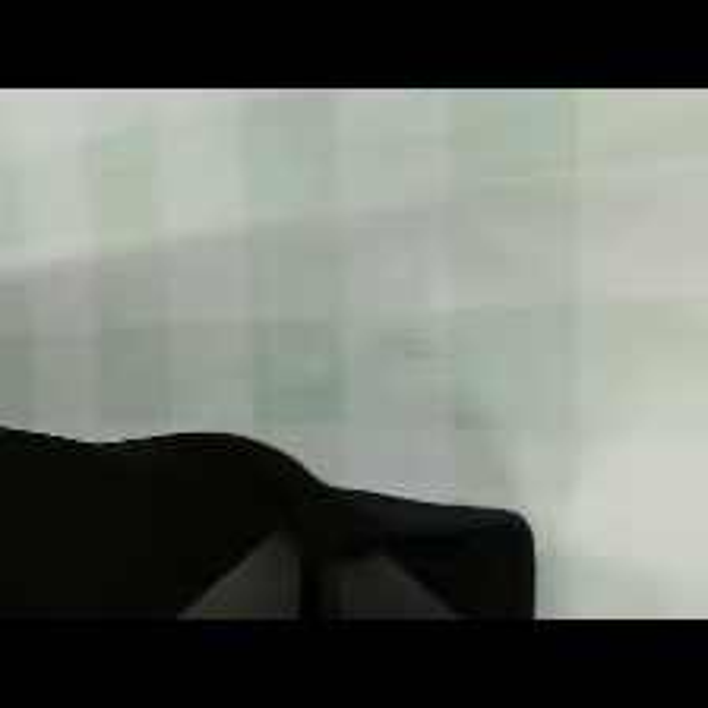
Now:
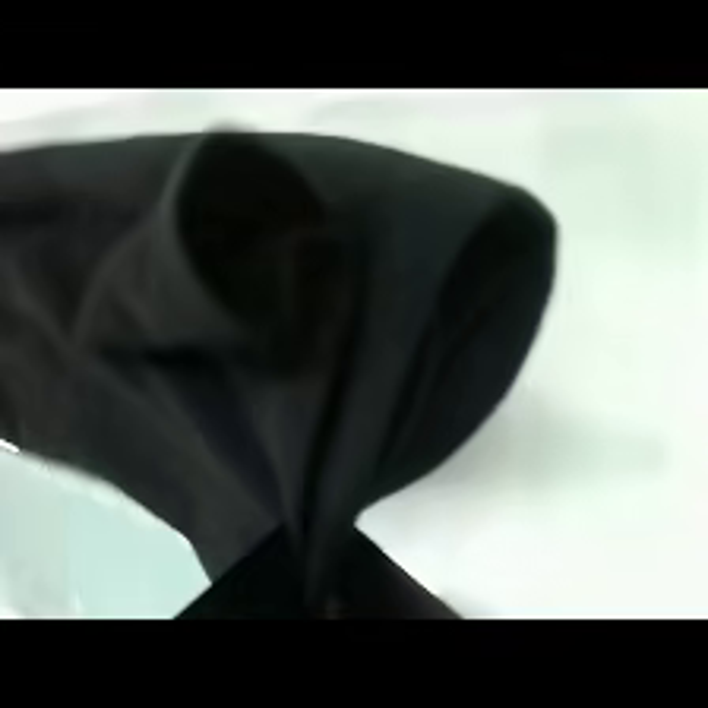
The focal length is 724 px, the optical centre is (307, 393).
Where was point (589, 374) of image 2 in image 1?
out of view
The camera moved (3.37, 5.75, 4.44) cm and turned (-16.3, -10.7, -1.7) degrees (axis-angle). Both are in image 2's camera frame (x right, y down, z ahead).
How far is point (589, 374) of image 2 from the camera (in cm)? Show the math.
Match in image 1: out of view, so can't triangulate
Estimated depth ≈ 20.8 cm
